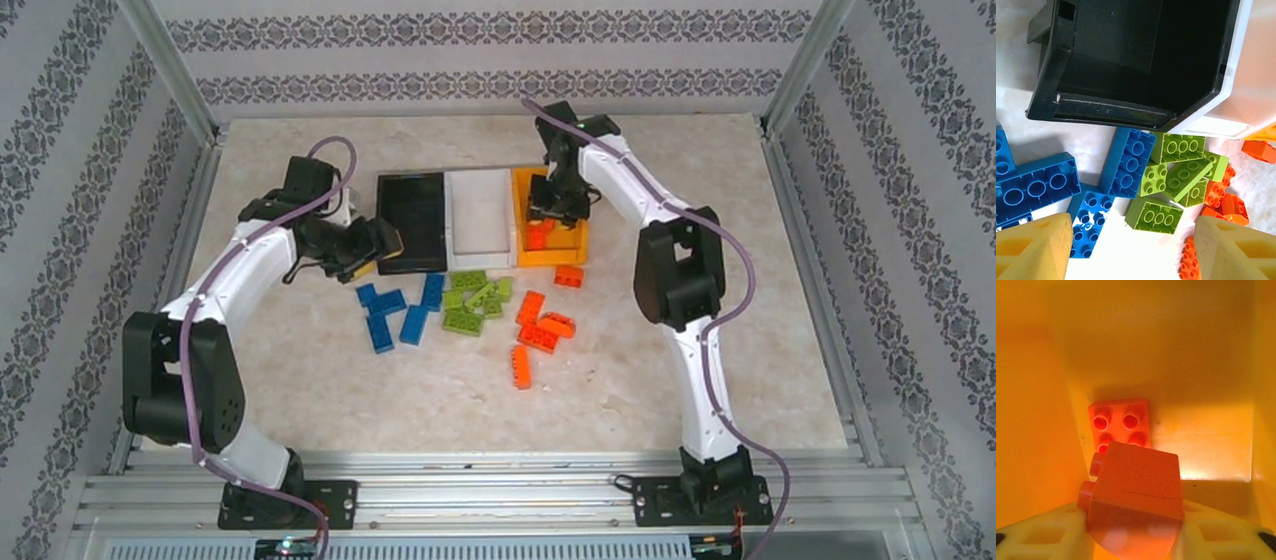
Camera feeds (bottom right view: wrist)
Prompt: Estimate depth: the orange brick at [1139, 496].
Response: The z-distance from the camera to the orange brick at [1139, 496] is 0.074 metres.

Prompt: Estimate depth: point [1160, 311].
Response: The z-distance from the camera to point [1160, 311] is 0.110 metres.

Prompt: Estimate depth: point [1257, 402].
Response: The z-distance from the camera to point [1257, 402] is 0.114 metres.

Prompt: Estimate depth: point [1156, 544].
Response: The z-distance from the camera to point [1156, 544] is 0.076 metres.

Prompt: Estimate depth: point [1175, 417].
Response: The z-distance from the camera to point [1175, 417] is 0.126 metres.

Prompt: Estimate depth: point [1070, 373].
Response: The z-distance from the camera to point [1070, 373] is 0.128 metres.

